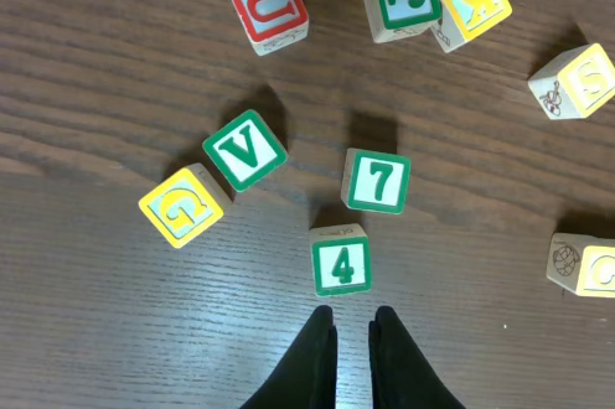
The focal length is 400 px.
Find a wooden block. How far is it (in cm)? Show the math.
Pixel: (189, 202)
Opposite edges: (166, 180), (205, 228)
Apparent size = sqrt((205 - 166)^2 + (228 - 180)^2) = 62 px
Actual size ≈ 3.0 cm
Distance = focal length * actual size / apparent size = 400 * 3.0 / 62 = 19.4 cm
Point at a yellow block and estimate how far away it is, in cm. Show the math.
Pixel: (590, 81)
Opposite edges: (569, 95), (612, 63)
Apparent size = sqrt((612 - 569)^2 + (95 - 63)^2) = 54 px
Actual size ≈ 3.0 cm
Distance = focal length * actual size / apparent size = 400 * 3.0 / 54 = 22.2 cm
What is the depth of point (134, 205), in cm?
22.0
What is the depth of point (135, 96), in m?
0.214
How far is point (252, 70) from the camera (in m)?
0.220
